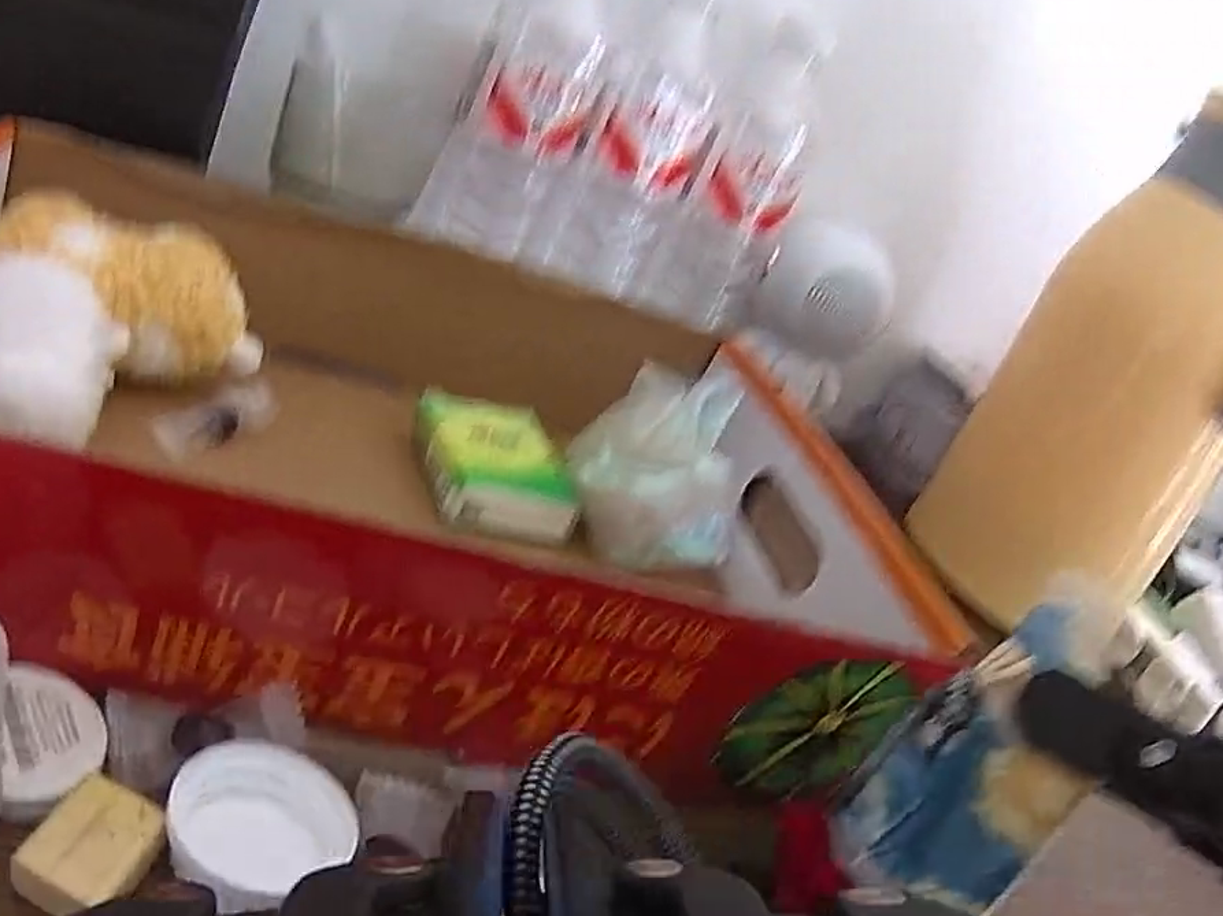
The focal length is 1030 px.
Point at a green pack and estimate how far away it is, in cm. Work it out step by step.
Position in the image: (495, 459)
Opposite edges: (417, 454), (575, 487)
Span in pixels = sqrt((575 - 417)^2 + (487 - 454)^2) = 161 px
Actual span: about 6.0 cm
Depth = focal length * actual span / span in pixels = 1030 * 6.0 / 161 = 38.4 cm
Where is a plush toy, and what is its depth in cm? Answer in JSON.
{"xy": [74, 310], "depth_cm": 29.0}
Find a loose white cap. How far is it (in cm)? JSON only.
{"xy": [260, 815], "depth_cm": 20.9}
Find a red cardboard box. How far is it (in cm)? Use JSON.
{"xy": [323, 552], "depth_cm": 21.4}
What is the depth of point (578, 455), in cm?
38.6
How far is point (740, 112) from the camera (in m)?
0.50
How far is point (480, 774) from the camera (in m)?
0.26
